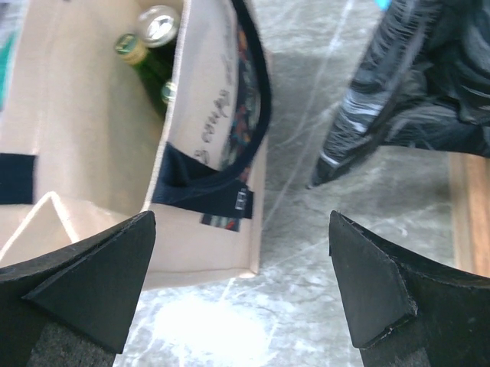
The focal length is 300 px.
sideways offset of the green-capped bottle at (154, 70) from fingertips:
left 10.2 centimetres
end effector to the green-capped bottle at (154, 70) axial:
22.0 centimetres
